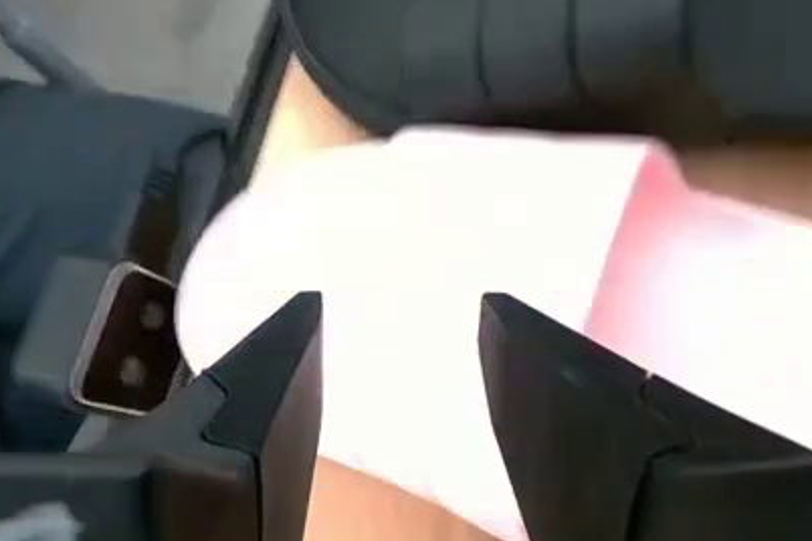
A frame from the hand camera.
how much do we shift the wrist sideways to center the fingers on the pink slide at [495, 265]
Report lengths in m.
Right 0.027 m
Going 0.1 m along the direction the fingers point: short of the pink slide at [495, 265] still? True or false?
False
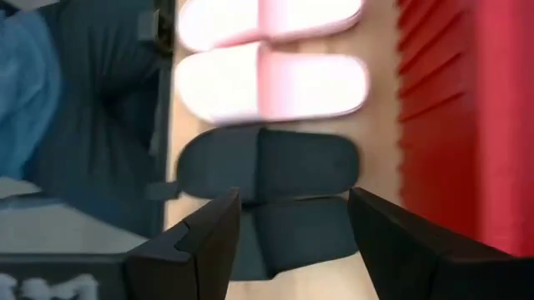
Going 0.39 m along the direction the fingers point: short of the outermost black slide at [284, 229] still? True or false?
False
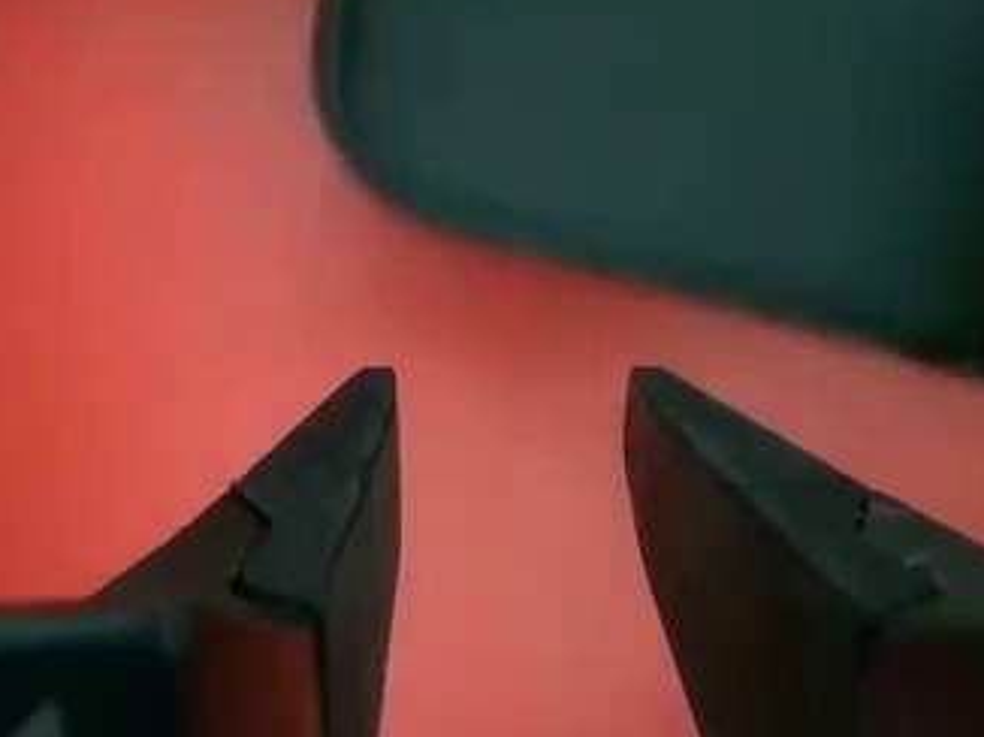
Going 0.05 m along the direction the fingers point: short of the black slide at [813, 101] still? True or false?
True
